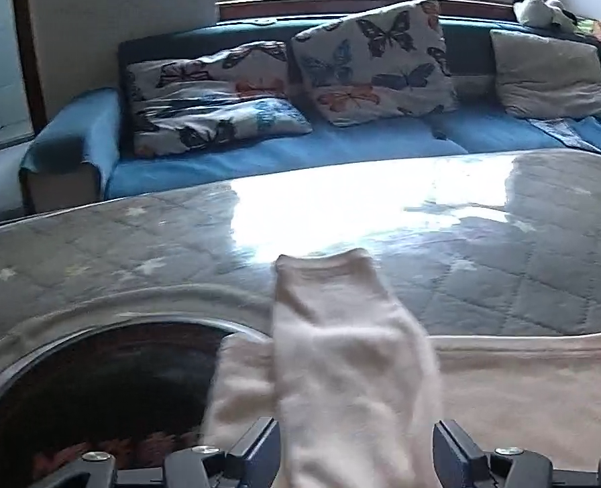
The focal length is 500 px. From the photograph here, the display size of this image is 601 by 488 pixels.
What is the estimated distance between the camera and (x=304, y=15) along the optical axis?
208.2cm

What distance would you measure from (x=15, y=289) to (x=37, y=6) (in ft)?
5.855

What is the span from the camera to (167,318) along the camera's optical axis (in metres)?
0.328

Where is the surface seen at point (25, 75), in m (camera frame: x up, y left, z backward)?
(0.718, 1.133, -1.737)

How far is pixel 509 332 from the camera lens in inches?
11.61

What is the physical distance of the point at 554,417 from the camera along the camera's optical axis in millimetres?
224

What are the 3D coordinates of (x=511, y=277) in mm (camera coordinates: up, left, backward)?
(-22, -157, -348)

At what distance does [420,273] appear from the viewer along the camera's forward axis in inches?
14.07

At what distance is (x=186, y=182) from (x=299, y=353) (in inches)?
43.80

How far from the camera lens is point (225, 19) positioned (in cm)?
208.1

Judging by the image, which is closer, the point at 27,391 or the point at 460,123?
the point at 27,391

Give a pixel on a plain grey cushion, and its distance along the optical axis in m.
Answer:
[549,74], 1.879 m

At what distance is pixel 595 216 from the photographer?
0.431m

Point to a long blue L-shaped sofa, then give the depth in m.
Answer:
(286, 157), 1.452 m

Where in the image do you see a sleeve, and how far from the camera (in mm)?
[347,373], 267 mm

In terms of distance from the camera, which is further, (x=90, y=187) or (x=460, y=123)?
(x=460, y=123)

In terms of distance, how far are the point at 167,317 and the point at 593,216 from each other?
40.0 centimetres

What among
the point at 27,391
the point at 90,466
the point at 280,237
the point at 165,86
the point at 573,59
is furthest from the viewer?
the point at 573,59

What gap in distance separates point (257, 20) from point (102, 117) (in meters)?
0.821

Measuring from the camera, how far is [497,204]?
0.454 meters
